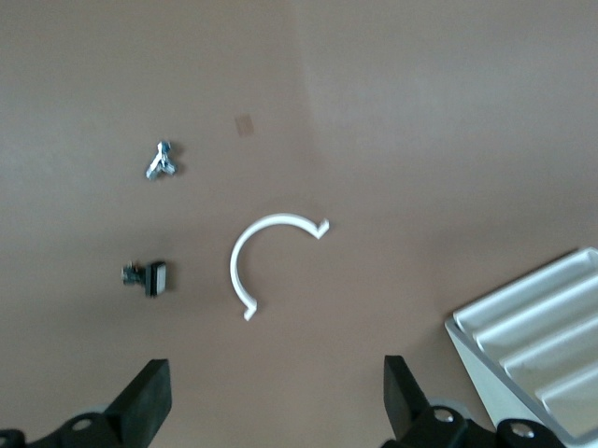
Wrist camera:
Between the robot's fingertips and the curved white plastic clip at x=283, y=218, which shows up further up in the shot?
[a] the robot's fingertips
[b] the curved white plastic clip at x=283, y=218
b

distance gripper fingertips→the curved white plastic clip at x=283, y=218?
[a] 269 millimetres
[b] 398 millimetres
b

